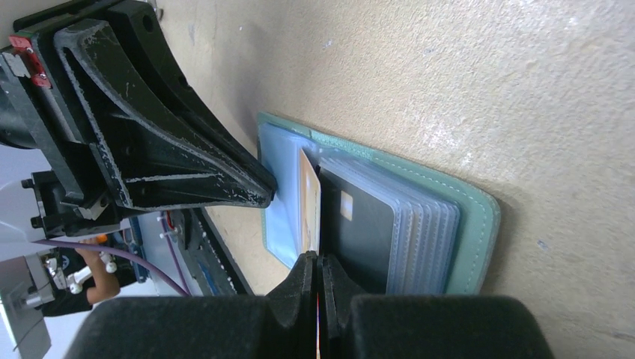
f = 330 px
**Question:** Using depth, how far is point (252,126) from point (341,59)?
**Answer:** About 10.3 centimeters.

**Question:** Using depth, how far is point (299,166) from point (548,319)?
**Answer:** About 12.4 centimeters.

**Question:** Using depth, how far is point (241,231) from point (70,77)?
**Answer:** About 18.5 centimeters.

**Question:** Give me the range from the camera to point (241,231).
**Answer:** About 29.5 centimeters.

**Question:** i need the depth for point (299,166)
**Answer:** About 17.5 centimeters.

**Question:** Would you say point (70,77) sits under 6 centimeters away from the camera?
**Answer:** Nope.

